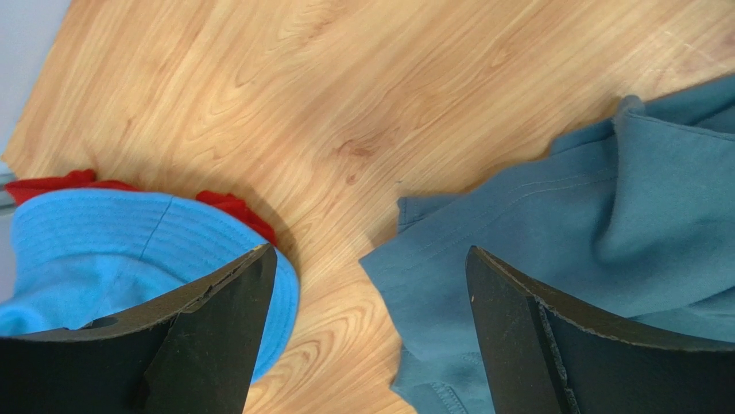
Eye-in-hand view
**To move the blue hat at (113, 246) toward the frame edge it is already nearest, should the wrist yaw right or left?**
Right

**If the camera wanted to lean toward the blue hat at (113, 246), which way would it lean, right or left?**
Left

